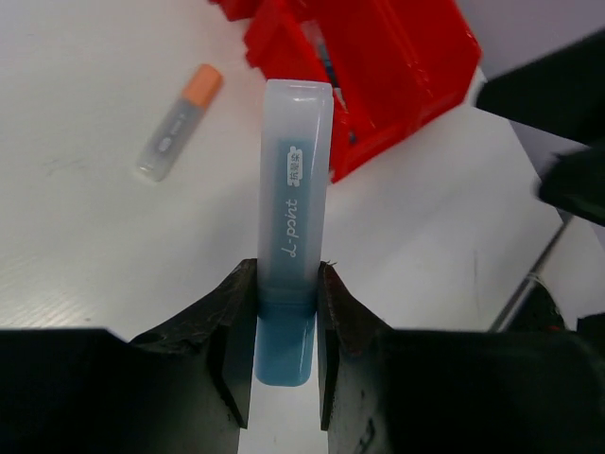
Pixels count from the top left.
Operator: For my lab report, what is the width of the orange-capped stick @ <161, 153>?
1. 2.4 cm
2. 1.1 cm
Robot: 1
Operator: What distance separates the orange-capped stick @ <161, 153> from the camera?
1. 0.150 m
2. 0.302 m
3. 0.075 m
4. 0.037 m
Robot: 2
